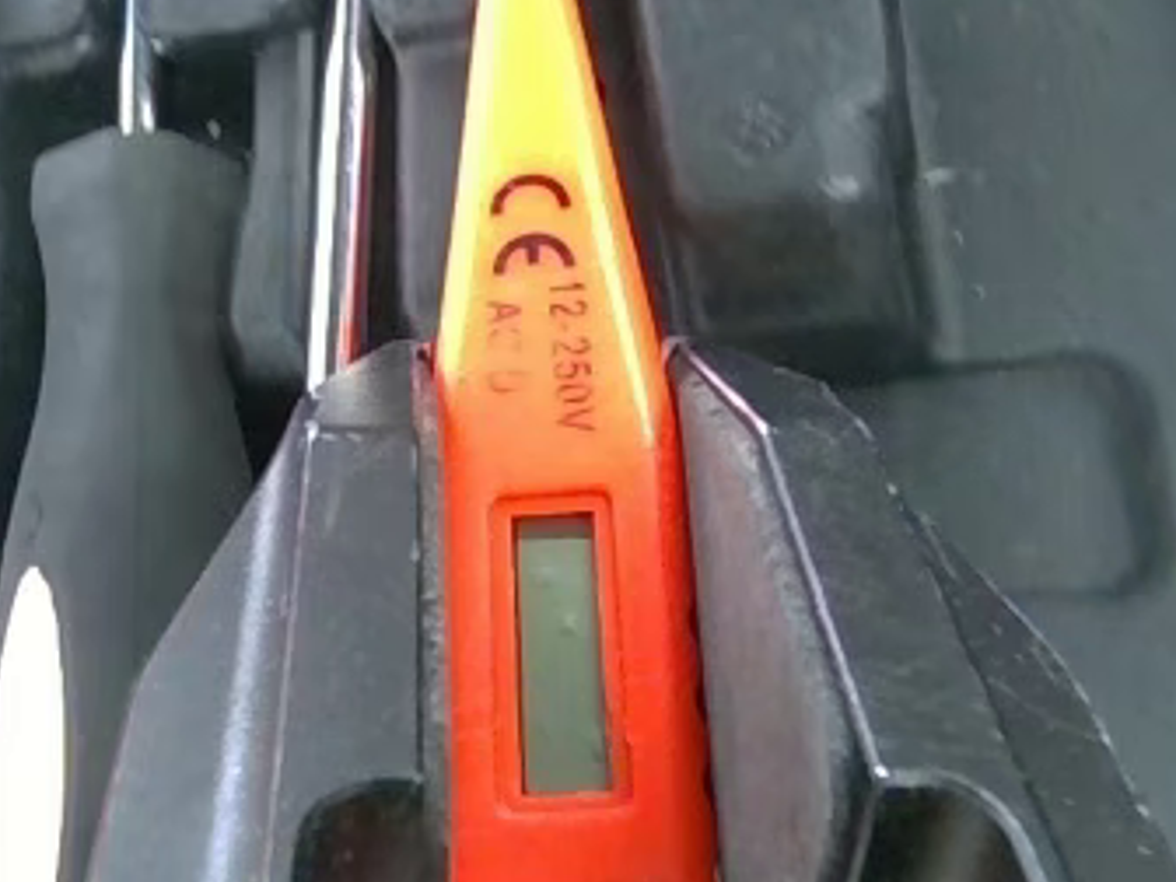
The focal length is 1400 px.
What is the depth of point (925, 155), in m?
0.116
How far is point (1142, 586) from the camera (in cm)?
10.5
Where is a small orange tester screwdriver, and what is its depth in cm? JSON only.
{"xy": [544, 565], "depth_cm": 8.7}
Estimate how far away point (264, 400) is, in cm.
12.0
